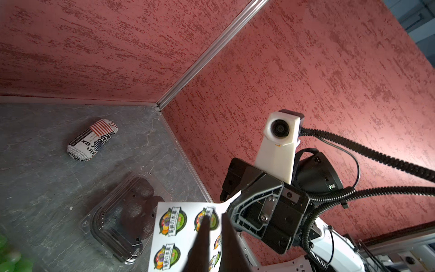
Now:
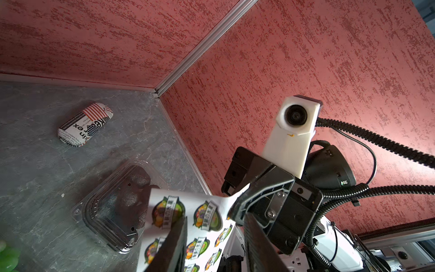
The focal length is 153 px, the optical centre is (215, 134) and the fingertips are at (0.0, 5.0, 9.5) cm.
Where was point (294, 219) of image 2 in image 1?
[285, 221]
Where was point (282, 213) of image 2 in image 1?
[274, 216]
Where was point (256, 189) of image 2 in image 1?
[247, 195]
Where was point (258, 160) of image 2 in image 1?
[250, 169]
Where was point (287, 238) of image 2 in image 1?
[279, 239]
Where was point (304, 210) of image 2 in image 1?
[294, 213]
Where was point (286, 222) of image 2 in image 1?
[278, 225]
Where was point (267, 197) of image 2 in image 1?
[259, 202]
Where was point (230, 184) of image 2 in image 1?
[228, 193]
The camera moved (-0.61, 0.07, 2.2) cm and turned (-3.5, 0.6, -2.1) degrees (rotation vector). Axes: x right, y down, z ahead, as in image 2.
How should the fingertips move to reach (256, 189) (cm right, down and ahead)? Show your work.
Match in image 1: (247, 195)
Lens distortion: small
Corrected for the turn = (247, 195) rotated by (3.5, -0.6, 2.1) degrees = (243, 185)
Shift in x = 243 - 256 = -13 px
Pixels from centre = 243 - 215 = 28 px
Depth = (focal length * move right - pixels from centre * move ahead) / shift = (153 * (-0.61) - 28 * 2.2) / (-13) = (-93.33 - 61.6) / (-13) = -154.93 / (-13) = 11.9 cm
Right of the camera ≈ 3.1 cm
Down from the camera ≈ 4.0 cm
From the fingertips = (right, down, depth) - fingertips = (3.1, 4.0, 11.9) - (0.0, 5.0, 9.5) = (3.1, -1.0, 2.4) cm
Between the fingers? no
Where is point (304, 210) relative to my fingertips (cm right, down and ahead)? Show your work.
Match in image 1: (294, 213)
Lens distortion: small
Corrected for the turn = (294, 213) rotated by (3.5, -0.6, 2.1) degrees = (287, 204)
Shift in x = 287 - 304 = -17 px
Pixels from centre = 287 - 215 = 72 px
Depth = (focal length * move right - pixels from centre * move ahead) / shift = (153 * (-0.61) - 72 * 2.2) / (-17) = (-93.33 - 158.4) / (-17) = -251.73 / (-17) = 14.8 cm
Right of the camera ≈ 8.6 cm
Down from the camera ≈ 6.9 cm
From the fingertips = (right, down, depth) - fingertips = (8.6, 6.9, 14.8) - (0.0, 5.0, 9.5) = (8.6, 1.9, 5.3) cm
Between the fingers? no
